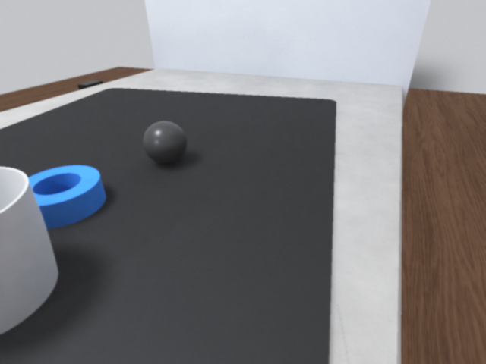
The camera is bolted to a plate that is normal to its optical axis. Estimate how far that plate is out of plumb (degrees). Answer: 30°
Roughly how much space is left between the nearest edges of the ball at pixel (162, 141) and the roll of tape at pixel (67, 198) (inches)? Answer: 2 inches
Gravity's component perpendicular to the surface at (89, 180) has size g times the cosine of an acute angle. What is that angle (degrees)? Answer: 0°
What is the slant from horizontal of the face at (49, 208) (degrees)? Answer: 89°
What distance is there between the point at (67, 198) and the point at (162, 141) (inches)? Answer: 4 inches
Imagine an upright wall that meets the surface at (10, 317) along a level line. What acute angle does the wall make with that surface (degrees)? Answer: 7°
